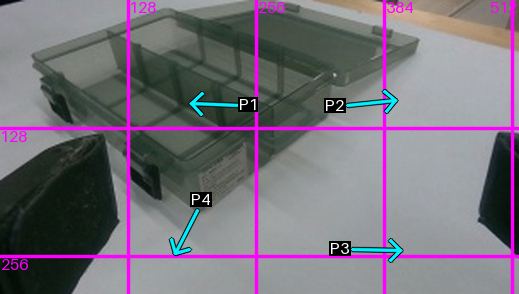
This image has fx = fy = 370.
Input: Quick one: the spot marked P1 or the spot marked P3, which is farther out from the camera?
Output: The spot marked P1.
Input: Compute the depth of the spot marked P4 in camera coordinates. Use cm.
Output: 19.2 centimetres.
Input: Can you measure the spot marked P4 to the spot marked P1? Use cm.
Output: 12.8 centimetres.
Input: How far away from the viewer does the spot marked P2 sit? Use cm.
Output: 28.7 centimetres.
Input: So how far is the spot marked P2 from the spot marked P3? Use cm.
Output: 14.2 centimetres.
